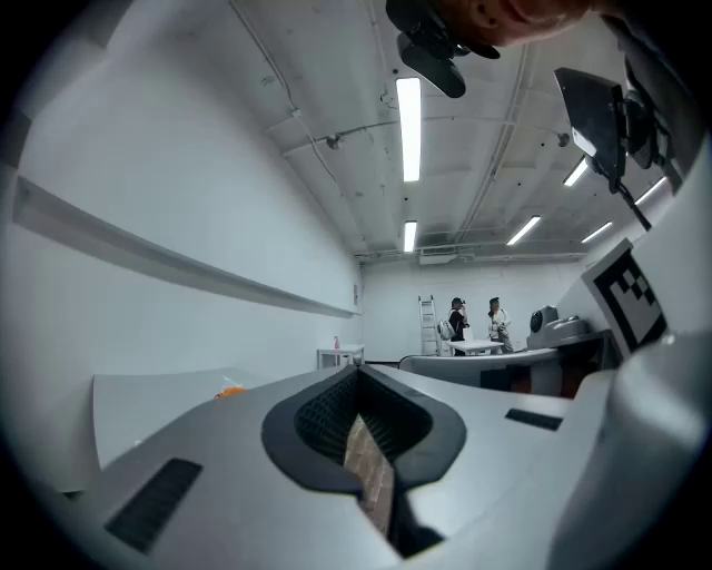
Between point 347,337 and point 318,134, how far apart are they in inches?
149.29

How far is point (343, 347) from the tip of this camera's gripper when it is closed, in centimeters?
280.7

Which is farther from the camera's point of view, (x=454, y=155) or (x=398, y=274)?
(x=398, y=274)

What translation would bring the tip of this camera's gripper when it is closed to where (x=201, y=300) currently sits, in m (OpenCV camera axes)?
(-1.156, 0.065, 0.880)

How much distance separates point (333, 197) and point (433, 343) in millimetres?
4277

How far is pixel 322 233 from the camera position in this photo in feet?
8.924

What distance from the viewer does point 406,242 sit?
11.236 feet

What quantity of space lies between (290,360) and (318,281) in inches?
46.61

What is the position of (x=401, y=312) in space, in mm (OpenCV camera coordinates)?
(1300, 815, 4719)

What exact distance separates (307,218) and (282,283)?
3.645ft

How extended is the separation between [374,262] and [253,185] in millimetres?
4219

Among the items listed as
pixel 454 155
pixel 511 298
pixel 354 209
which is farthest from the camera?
pixel 511 298

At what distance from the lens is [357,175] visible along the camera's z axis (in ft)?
7.730

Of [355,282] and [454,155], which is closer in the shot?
[454,155]

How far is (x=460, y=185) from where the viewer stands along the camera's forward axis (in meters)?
2.495

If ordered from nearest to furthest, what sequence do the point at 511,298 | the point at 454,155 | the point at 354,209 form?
the point at 454,155
the point at 354,209
the point at 511,298

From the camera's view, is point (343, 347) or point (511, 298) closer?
point (343, 347)

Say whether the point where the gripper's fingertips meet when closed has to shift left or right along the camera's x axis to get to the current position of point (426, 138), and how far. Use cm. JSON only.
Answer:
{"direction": "right", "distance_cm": 93.8}

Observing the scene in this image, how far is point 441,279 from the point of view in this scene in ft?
15.253

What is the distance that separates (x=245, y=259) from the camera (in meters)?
1.248

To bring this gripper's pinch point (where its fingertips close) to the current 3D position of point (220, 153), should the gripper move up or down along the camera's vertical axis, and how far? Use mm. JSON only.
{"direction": "up", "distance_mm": 1096}

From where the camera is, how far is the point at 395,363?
4356 millimetres

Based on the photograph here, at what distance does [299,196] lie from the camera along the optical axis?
6.853 ft

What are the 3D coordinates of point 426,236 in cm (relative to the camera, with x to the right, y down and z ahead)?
(188.8, -127.5, 420.6)

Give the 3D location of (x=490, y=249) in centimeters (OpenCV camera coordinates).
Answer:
(403.4, -103.2, 422.2)

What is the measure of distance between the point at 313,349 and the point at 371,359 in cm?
266.5

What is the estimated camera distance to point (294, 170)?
1.945 metres
